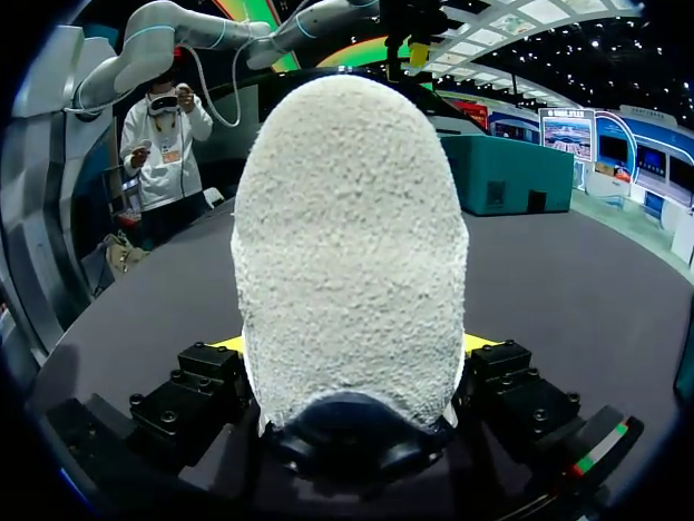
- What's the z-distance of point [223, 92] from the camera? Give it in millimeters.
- 1968 millimeters
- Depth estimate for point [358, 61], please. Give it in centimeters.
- 377.1 centimeters
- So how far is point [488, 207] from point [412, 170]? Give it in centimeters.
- 37.0 centimeters
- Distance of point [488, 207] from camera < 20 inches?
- yes
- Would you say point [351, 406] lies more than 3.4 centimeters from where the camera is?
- yes
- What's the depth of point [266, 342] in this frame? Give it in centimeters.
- 6.2 centimeters
